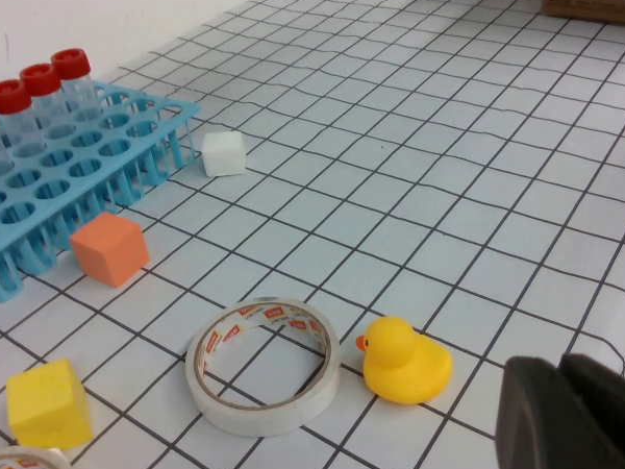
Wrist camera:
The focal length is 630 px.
**Question:** How much distance separates the camera from pixel column 475, row 177?
**Answer:** The camera is 54.1 centimeters from pixel column 475, row 177.

**Question:** Quick one: depth of the rubber duck at column 405, row 361?
**Answer:** About 35.8 centimeters from the camera.

**Question:** Say the depth of pixel column 409, row 353.
**Answer:** Roughly 36.0 centimeters.

**Question:** How far is pixel column 370, row 125 from me, looking through this camera?
**Answer:** Roughly 63.2 centimeters from the viewpoint.

**Question:** please estimate depth for pixel column 31, row 7
**Answer:** Depth: 69.5 centimeters.

**Question:** For my depth test, please say which of pixel column 101, row 361 and pixel column 468, row 18 is the farther object.
**Answer:** Probably pixel column 468, row 18.

**Question:** How far away does pixel column 35, row 323 sit from the point where this was shot?
**Answer:** The depth is 44.1 centimeters.

